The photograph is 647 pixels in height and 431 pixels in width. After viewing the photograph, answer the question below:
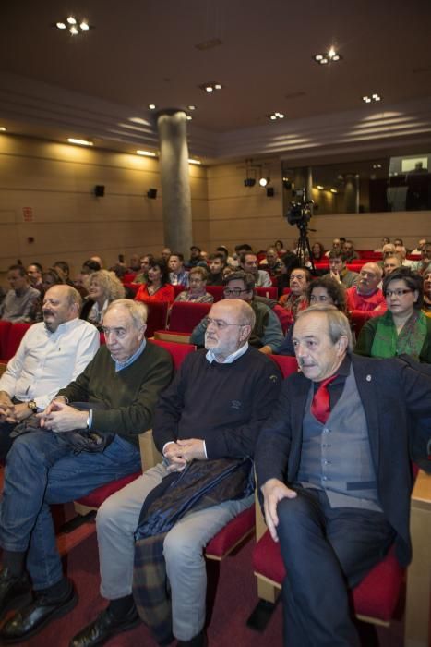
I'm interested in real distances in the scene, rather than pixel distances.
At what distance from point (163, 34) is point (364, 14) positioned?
2546 millimetres

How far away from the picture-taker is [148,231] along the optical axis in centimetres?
1164

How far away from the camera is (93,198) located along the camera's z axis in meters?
10.1

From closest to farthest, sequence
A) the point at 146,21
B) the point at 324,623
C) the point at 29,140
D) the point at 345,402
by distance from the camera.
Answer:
the point at 324,623
the point at 345,402
the point at 146,21
the point at 29,140

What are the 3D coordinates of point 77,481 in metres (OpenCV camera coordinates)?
(-0.62, 0.71, 1.97)

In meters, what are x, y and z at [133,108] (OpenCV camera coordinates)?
(-1.71, -4.46, 9.11)

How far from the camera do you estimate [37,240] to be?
8.80 meters

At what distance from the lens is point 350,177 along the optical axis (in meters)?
11.9

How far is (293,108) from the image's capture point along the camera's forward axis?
977 cm

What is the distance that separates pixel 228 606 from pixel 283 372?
3.47 feet

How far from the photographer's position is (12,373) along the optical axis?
266cm

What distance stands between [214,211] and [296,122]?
3.85 meters

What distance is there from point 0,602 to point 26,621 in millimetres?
153

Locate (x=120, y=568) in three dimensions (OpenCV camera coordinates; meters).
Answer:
(-0.37, 0.96, 1.71)

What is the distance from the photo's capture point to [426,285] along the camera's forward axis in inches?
162

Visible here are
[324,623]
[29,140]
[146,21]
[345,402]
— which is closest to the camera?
[324,623]

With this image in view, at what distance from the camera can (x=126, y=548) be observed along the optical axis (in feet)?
5.66

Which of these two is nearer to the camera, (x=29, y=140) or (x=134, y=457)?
(x=134, y=457)

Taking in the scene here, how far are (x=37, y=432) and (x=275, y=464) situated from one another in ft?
3.77

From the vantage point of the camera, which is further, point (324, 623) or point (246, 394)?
point (246, 394)

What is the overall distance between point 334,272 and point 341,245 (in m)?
4.40

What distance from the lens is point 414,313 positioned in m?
2.64
